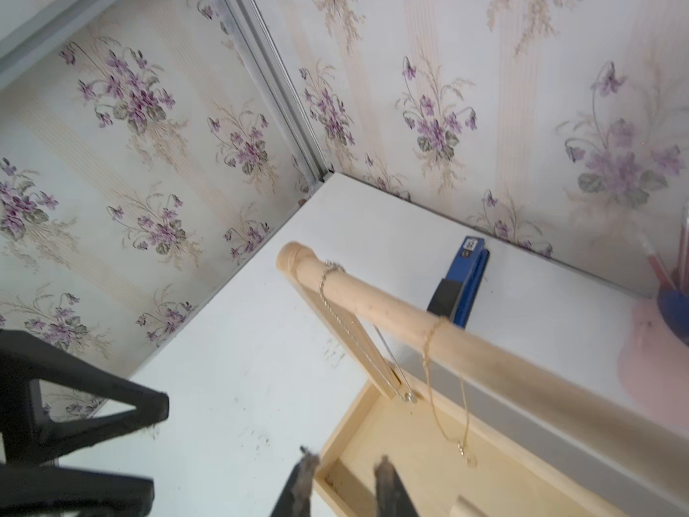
> What's the depth to the blue stapler at pixel 452,301? Round it.
Maybe 15 inches.
> What's the left-right separation from the fingertips to the blue stapler at pixel 452,301? Round it.
Around 5 inches to the right.
> What's the depth to the pen cup at pixel 687,391? Round it.
Estimated at 10 inches.
